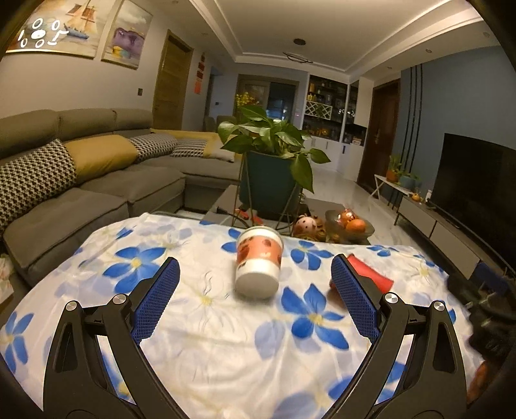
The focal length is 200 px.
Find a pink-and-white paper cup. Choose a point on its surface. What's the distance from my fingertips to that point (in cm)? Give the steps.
Where the fingertips would meet: pixel (255, 257), depth ≈ 13.1 cm
Pink-and-white paper cup: pixel (259, 262), depth ≈ 22.6 cm
Forward = object depth - fingertip depth = 22.6 - 13.1 = 9.5 cm
Right of the fingertips ≈ 0.4 cm
Down from the fingertips ≈ 3.1 cm
Straight-line distance = √(forward² + right² + down²) = √(9.5² + 0.4² + 3.1²) = 10.0 cm
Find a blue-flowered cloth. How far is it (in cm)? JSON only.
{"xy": [206, 335], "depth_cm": 16.1}
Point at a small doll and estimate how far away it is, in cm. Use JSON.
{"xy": [306, 224], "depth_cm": 61.8}
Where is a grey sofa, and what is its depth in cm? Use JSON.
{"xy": [97, 180], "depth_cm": 96.8}
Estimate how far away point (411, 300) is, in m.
0.21
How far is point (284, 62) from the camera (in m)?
3.81
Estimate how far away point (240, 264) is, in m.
0.23
